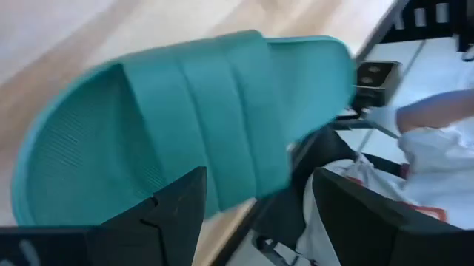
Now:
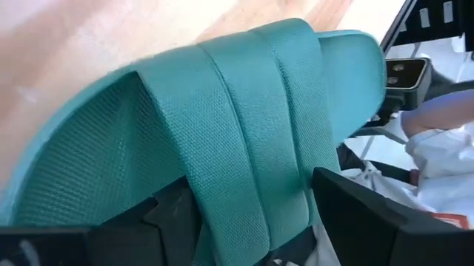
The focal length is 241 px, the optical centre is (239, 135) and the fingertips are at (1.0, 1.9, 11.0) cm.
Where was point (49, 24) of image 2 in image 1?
[94, 28]
